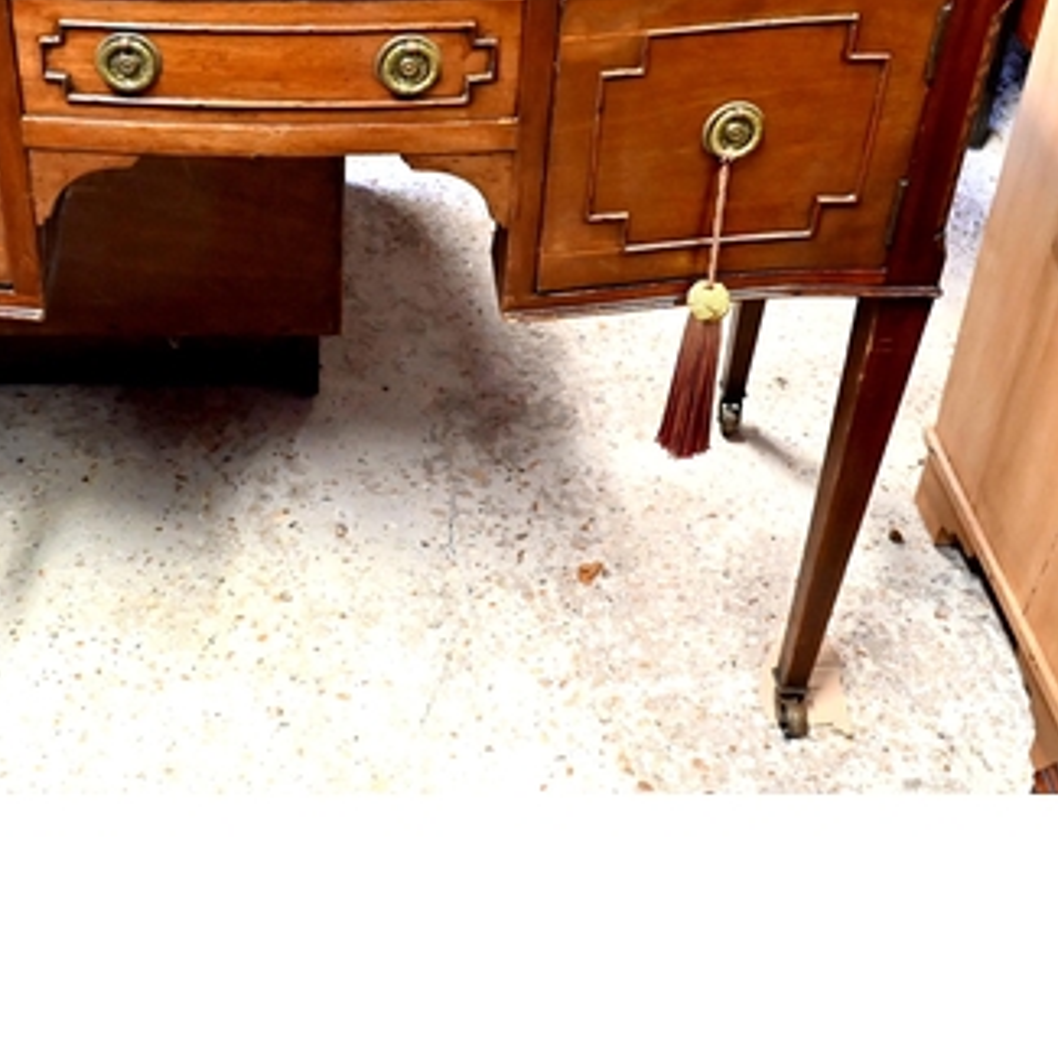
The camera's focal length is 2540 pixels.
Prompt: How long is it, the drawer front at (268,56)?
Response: about 33.6 cm

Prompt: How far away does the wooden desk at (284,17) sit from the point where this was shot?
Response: about 170.2 cm

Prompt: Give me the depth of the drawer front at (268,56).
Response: about 172.1 cm

